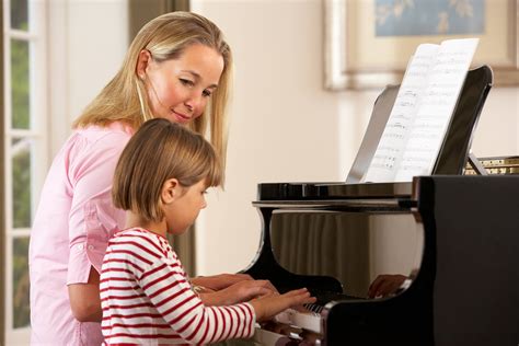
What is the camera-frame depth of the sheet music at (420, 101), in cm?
251.2
